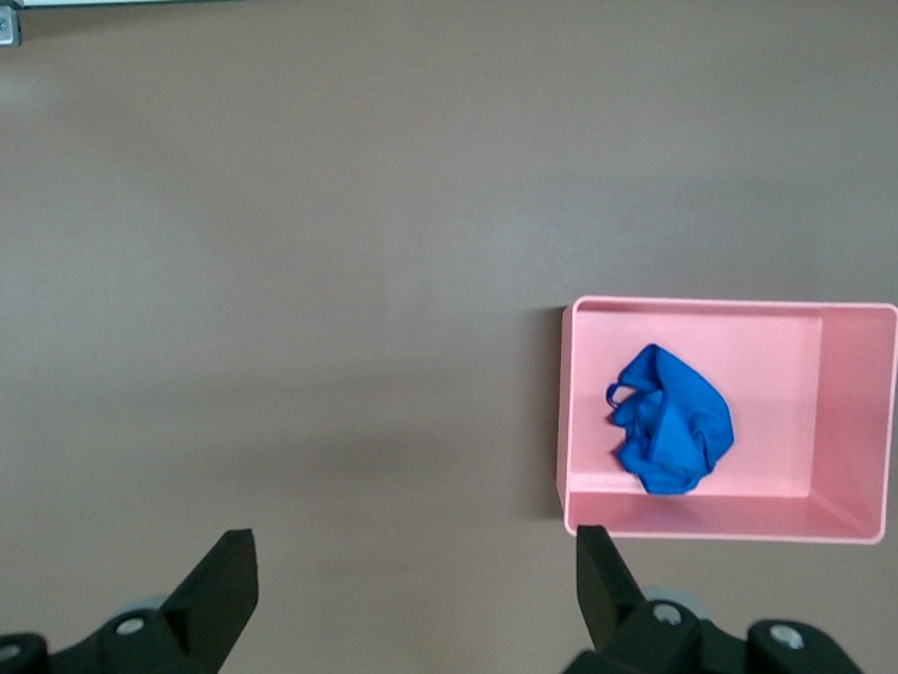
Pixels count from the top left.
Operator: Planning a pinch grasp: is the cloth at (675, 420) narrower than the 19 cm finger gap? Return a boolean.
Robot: true
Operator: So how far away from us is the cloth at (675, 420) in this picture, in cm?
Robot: 58.9 cm
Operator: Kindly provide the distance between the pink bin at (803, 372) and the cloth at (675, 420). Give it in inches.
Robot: 7.1 in
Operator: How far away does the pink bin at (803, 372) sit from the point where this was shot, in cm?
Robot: 63.0 cm
